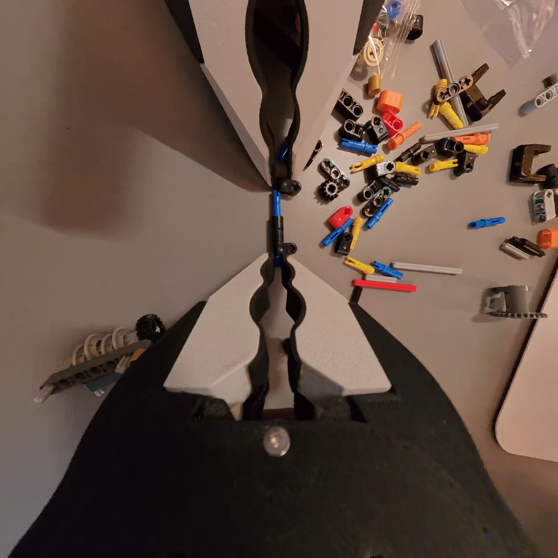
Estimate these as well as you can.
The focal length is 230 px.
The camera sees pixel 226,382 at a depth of 6.5 cm.
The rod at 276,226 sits 14.7 cm from the camera.
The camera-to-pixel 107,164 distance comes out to 13.4 cm.
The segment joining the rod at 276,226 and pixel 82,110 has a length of 12.4 cm.
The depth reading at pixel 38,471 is 15.1 cm.
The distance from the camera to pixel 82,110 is 12.9 cm.
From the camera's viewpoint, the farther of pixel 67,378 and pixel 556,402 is pixel 556,402.
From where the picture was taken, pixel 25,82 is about 12.4 cm away.
